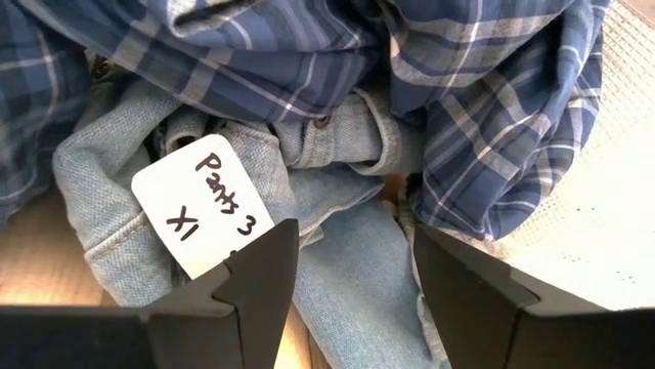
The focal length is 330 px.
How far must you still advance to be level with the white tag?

12 millimetres

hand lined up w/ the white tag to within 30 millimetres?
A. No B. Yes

A.

